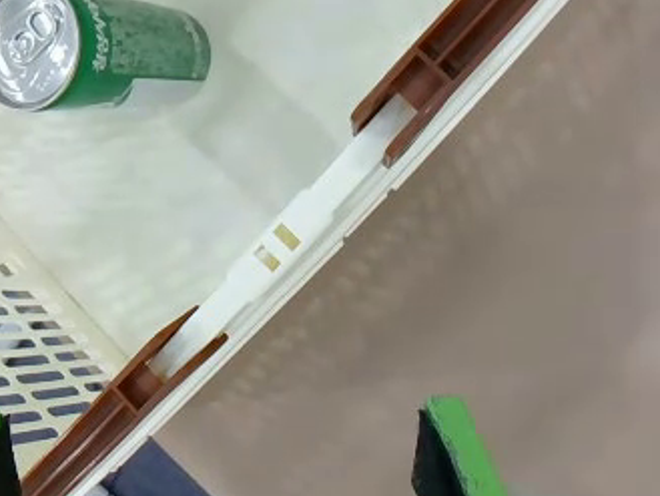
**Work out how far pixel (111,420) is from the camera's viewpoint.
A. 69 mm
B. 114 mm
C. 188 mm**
C. 188 mm

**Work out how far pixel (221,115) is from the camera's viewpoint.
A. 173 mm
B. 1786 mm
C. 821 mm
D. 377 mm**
D. 377 mm

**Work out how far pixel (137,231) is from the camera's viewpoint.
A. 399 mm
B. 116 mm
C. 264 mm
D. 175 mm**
A. 399 mm

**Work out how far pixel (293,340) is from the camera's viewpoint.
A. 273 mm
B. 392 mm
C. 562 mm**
B. 392 mm

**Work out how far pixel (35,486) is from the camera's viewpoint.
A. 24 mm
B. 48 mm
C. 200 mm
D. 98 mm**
C. 200 mm

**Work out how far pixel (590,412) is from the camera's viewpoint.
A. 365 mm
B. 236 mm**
A. 365 mm

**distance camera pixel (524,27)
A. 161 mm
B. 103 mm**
A. 161 mm

